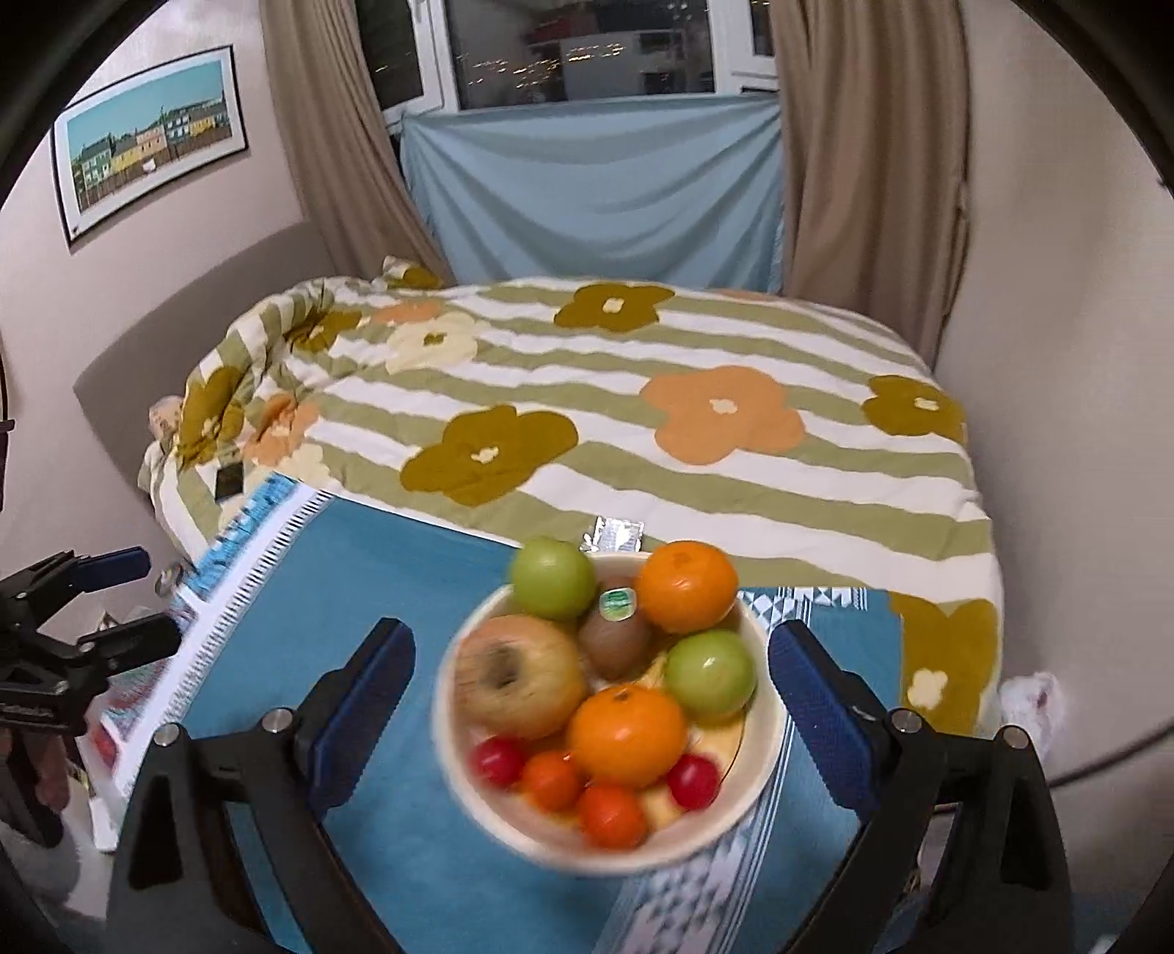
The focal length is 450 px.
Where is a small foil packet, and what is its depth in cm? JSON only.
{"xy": [617, 533], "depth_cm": 59.1}
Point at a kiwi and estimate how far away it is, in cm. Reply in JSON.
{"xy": [615, 639], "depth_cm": 25.4}
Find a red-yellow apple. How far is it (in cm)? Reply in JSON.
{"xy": [518, 679], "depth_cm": 21.5}
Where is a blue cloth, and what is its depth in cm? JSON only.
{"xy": [412, 823], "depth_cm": 21.1}
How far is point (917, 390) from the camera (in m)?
0.721
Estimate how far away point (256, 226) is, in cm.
105.5
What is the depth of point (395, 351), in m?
1.004
